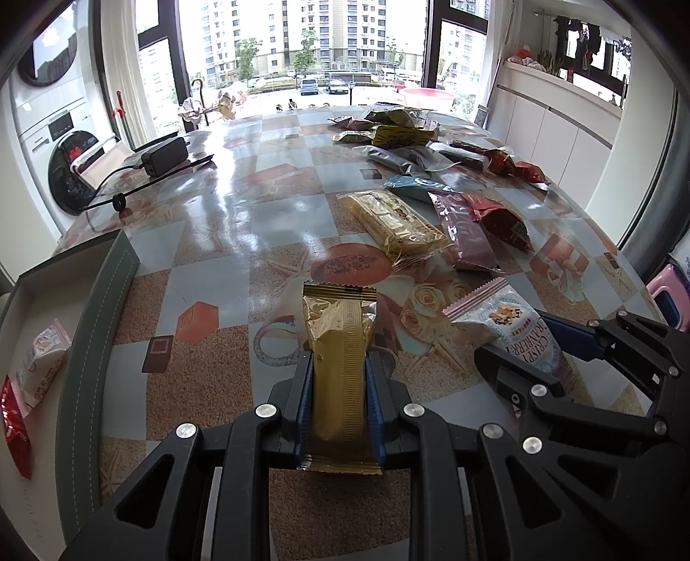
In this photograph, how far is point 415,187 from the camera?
203 millimetres

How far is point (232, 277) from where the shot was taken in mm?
157

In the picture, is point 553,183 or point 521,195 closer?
point 521,195

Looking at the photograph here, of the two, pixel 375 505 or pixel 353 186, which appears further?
pixel 353 186

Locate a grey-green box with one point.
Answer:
(99,328)

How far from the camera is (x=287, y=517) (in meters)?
0.077

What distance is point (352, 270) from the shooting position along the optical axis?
0.159 m

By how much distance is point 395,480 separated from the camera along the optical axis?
0.088 m

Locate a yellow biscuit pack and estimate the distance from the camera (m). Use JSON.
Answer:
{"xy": [397, 220], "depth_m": 0.169}

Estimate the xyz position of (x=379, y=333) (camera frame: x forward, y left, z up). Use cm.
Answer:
(13.2, -2.1, -2.0)

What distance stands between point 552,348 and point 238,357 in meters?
0.164

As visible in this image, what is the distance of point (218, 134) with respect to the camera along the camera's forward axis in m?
0.364

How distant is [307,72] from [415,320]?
2.825 m

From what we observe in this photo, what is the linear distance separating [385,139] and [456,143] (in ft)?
0.395

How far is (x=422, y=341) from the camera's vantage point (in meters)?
0.129

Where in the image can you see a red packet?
[15,427]

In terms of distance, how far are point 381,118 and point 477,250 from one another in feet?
1.023

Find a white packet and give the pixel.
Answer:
(43, 358)

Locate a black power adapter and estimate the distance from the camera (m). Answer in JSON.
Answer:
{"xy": [166, 156], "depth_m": 0.274}

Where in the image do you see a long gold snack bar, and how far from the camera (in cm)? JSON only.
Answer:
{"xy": [339, 345], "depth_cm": 11.0}

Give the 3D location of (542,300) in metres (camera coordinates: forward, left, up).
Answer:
(0.145, -0.142, -0.004)

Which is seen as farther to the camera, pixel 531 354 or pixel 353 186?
pixel 353 186

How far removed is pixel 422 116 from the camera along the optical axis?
36.2cm
